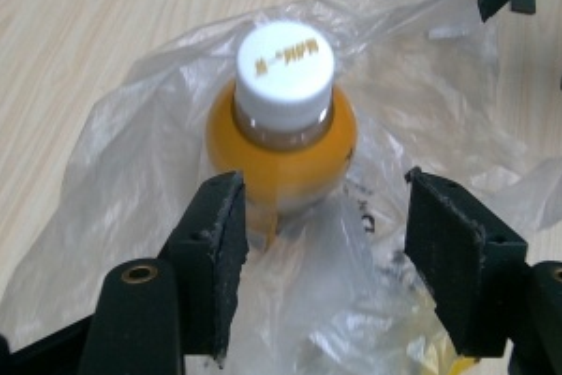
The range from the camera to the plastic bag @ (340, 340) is 0.178 meters.
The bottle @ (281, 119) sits 0.123 meters from the camera.
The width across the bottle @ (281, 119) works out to 0.055 meters.
